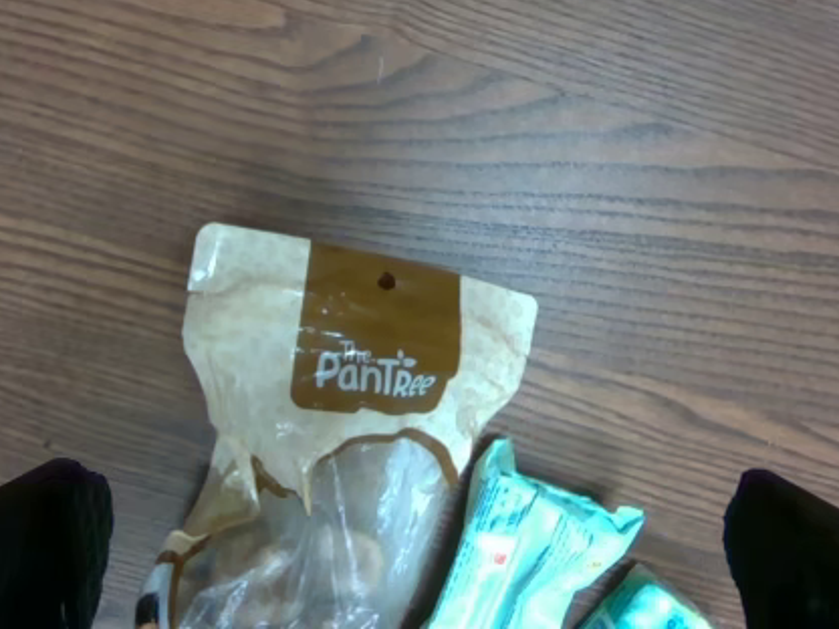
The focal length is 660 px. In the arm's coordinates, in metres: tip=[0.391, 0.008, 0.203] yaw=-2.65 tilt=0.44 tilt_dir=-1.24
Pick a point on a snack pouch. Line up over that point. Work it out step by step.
Snack pouch: at (357, 347)
Where the gripper would land: (378, 347)
Offset right in the image ≈ -0.008 m
Offset up in the image ≈ 0.000 m
Image right, in the arm's axes = (cos(yaw), sin(yaw)) = (cos(-2.65), sin(-2.65)) = (-0.882, -0.472)
Image up, in the arm's axes = (-sin(yaw), cos(yaw)) = (0.472, -0.882)
Move = offset right × image right + offset up × image up = -0.008 × (-0.882, -0.472) + 0.000 × (0.472, -0.882) = (0.007, 0.004) m
Goal = tip + move = (0.391, 0.008) + (0.007, 0.004) = (0.398, 0.012) m
Length of the move = √(0.007² + 0.004²) = 0.008 m
Lined up before moving (within 0.02 m)? 0.008 < 0.02, so yes
